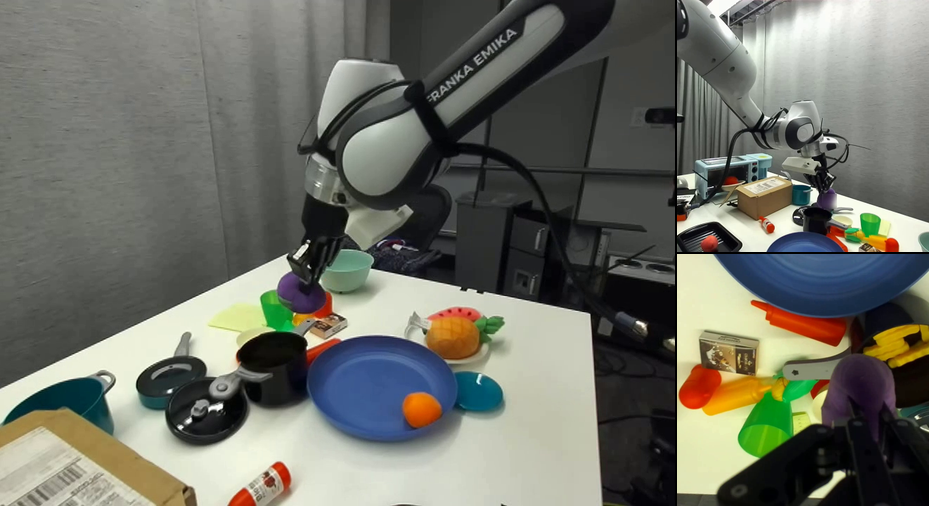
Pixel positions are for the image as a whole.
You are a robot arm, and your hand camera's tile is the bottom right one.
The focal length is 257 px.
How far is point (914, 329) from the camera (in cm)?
29.1
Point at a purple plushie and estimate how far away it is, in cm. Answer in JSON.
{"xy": [864, 376], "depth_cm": 16.2}
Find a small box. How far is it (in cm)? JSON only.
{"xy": [730, 354], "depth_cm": 33.9}
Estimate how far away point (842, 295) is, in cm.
28.6
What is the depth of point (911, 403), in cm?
31.4
